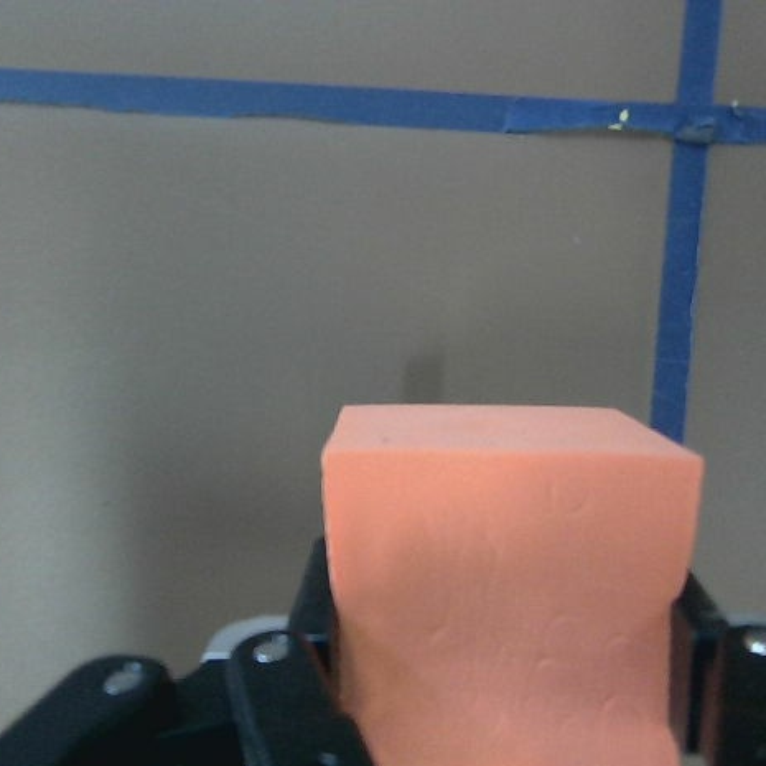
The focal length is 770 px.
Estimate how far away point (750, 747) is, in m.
0.081
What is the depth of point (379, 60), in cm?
20.6
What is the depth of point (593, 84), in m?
0.208
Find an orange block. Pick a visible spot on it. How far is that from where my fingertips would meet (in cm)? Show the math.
Where the fingertips would meet: at (492, 579), depth: about 15.9 cm
Orange block: at (509, 542), depth: about 12.6 cm
Forward = object depth - fingertip depth = 12.6 - 15.9 = -3.3 cm
Right of the fingertips: about 0.0 cm
Down from the fingertips: about -1.4 cm
Total distance = sqrt(forward^2 + right^2 + down^2) = sqrt((-3.3)^2 + 0.0^2 + (-1.4)^2) = 3.6 cm
